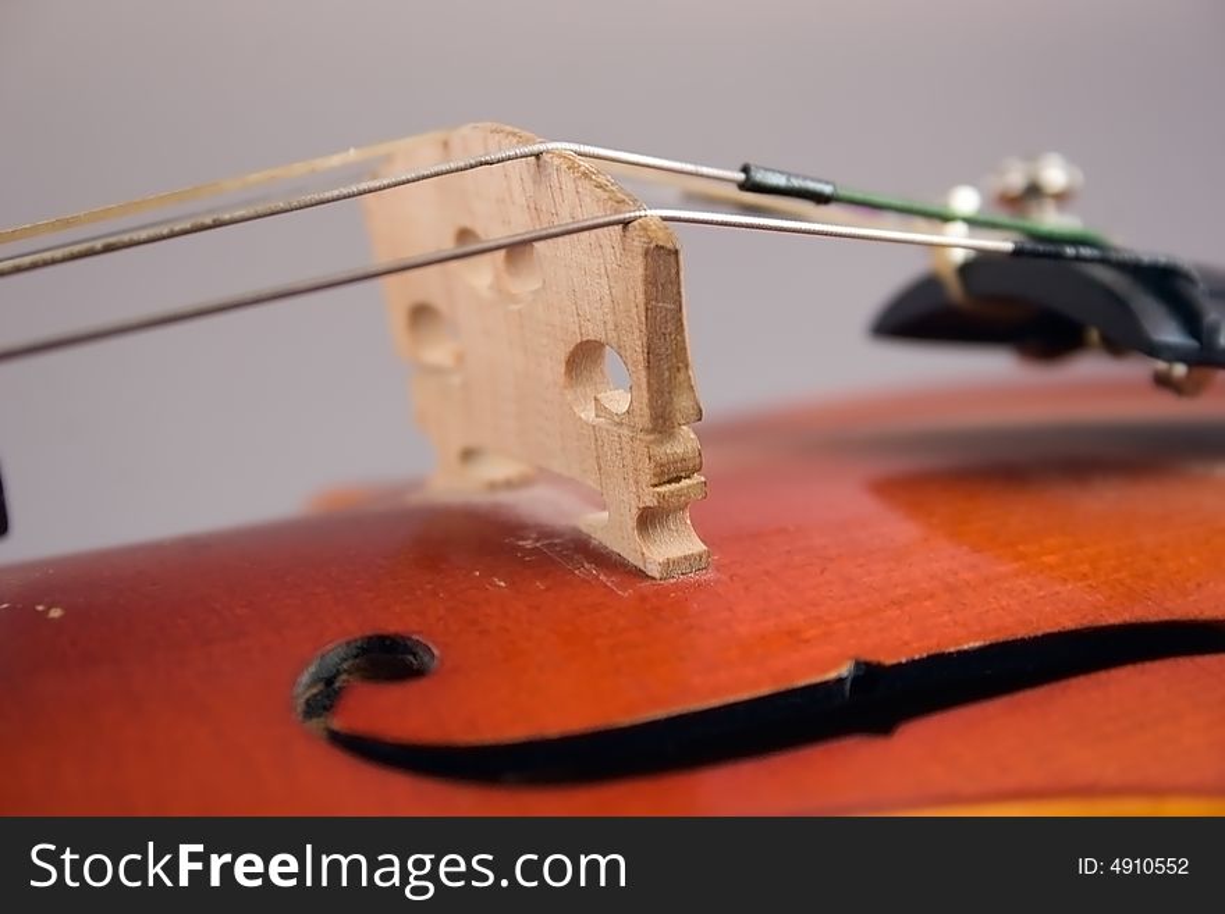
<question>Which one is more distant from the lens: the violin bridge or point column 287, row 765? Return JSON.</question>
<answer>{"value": "violin bridge"}</answer>
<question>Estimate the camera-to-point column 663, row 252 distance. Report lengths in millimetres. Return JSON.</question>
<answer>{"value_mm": 123}</answer>
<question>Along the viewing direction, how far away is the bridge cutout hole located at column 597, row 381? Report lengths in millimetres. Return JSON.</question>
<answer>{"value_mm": 138}</answer>
